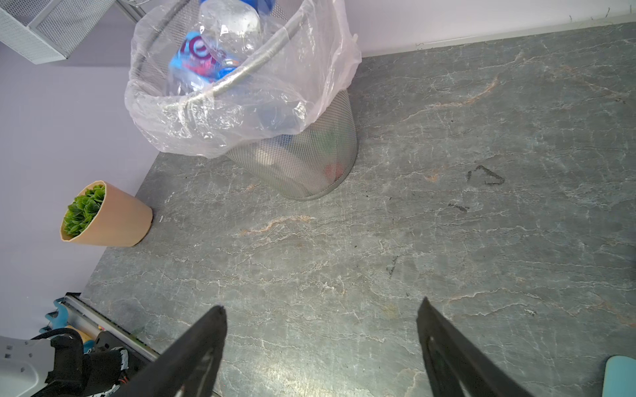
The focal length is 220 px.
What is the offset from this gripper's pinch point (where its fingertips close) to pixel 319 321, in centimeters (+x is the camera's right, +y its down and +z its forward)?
(-0.1, 14.2, 25.8)

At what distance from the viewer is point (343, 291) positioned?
0.358 meters

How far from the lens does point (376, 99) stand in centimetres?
49.2

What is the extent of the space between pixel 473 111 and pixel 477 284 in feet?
0.915

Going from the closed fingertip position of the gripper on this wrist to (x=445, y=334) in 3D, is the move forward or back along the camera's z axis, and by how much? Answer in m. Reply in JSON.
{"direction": "back", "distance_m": 0.019}

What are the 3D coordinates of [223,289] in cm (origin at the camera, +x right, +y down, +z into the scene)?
(-19.0, 18.0, 43.3)

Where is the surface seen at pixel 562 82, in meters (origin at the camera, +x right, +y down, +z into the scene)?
(0.402, -0.169, 0.370)

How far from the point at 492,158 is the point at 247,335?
0.492 metres

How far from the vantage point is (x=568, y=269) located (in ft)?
0.913

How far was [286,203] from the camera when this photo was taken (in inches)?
18.28

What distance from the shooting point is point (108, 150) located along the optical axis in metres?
0.635

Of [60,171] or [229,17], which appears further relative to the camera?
[60,171]

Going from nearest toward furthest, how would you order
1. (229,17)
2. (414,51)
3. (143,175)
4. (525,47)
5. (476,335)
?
(229,17)
(476,335)
(525,47)
(414,51)
(143,175)

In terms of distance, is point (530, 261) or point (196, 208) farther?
point (196, 208)

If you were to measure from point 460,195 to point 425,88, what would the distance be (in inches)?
8.96

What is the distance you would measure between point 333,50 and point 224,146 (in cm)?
13.8

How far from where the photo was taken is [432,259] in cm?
33.3

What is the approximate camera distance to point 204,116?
197 millimetres

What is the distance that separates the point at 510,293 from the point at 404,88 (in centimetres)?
38.6

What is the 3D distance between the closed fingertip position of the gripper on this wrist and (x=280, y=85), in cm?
18.3

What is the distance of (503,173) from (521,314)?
0.187 meters

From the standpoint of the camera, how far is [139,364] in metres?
0.424

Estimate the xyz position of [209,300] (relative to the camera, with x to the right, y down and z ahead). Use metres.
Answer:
(-0.219, 0.200, 0.436)

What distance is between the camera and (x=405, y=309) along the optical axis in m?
0.320

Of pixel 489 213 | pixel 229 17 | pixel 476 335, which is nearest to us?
pixel 229 17

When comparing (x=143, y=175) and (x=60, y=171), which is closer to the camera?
(x=60, y=171)

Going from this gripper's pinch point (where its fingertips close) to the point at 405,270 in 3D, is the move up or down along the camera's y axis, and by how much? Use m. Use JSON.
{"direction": "down", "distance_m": 0.063}
